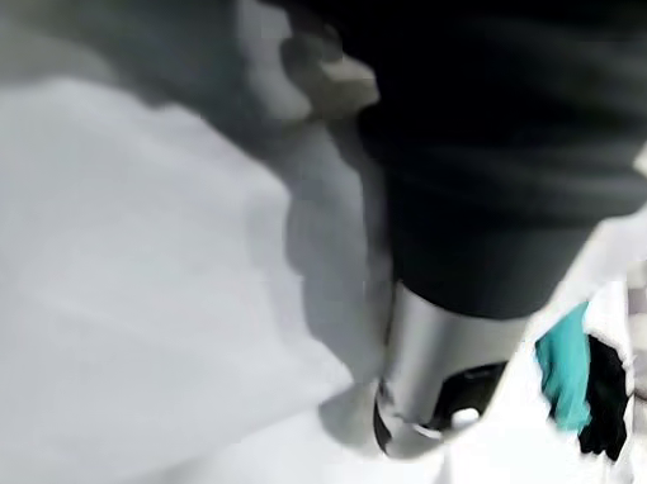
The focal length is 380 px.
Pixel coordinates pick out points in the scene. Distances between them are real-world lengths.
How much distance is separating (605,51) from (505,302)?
0.182 ft

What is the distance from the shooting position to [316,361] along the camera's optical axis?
9.7 centimetres

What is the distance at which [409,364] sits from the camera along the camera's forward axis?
0.310 feet

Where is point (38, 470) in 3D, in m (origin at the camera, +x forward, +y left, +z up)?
(0.082, 0.062, -0.050)

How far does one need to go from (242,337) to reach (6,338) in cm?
4.6

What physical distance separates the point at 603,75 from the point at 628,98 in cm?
1.9

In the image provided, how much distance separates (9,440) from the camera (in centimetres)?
7.7

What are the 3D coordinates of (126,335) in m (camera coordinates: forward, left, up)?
(0.085, 0.044, -0.021)

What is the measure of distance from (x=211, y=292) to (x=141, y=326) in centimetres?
1.7

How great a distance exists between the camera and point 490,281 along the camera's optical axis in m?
0.082

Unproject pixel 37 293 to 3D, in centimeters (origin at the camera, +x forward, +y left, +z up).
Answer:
(9.3, 6.8, -1.2)

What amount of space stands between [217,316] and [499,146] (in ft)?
0.228

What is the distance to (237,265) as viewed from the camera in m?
0.097

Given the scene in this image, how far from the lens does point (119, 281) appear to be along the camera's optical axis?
0.091 meters

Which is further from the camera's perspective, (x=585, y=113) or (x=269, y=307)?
(x=269, y=307)

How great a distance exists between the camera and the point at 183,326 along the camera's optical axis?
3.43 inches

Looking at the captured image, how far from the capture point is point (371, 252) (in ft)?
0.314

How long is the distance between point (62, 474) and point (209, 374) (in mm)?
49

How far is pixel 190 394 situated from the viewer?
0.334ft

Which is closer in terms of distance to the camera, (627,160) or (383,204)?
(627,160)
